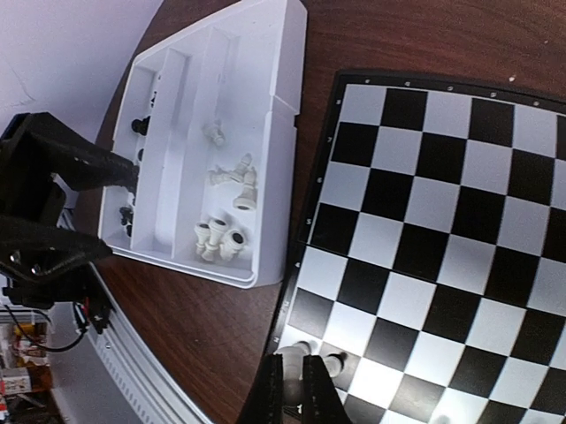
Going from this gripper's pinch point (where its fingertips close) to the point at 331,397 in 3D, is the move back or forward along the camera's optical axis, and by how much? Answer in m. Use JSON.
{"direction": "back", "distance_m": 0.026}

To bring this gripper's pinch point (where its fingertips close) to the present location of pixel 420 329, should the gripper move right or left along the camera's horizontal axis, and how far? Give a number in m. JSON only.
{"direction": "right", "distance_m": 0.083}

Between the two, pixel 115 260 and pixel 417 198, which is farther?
pixel 115 260

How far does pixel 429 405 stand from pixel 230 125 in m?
0.298

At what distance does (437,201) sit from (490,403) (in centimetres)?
14.1

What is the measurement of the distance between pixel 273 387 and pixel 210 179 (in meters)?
0.235

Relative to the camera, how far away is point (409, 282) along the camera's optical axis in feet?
0.583

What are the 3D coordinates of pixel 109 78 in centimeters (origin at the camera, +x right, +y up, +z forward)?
(-34.5, 25.4, 47.3)

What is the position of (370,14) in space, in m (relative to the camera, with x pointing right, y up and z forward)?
(0.077, 0.182, 0.233)

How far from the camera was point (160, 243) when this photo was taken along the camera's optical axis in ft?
1.082

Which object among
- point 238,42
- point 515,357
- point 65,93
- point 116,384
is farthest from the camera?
point 65,93

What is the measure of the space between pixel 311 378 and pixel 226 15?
0.338 metres

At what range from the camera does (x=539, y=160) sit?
0.141 m

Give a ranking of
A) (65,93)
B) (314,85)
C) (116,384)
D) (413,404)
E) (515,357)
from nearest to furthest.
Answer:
(515,357), (413,404), (314,85), (116,384), (65,93)

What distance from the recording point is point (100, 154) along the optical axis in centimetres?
15.0

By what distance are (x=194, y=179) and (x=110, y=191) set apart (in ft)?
0.531

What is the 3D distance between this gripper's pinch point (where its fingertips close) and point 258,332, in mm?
168

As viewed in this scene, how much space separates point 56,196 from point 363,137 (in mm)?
228

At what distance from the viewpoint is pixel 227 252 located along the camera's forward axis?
26.3cm

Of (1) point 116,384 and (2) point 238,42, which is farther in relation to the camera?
(1) point 116,384

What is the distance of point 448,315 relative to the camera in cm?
16.1

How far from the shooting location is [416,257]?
0.178m

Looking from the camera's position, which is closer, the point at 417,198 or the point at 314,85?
the point at 417,198

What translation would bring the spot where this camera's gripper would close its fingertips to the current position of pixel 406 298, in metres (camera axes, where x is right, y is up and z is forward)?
(0.075, -0.002, 0.085)

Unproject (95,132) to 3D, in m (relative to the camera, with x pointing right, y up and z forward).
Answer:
(-0.382, 0.154, 0.500)

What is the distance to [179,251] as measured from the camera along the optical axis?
0.895 feet

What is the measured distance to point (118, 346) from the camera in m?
0.364
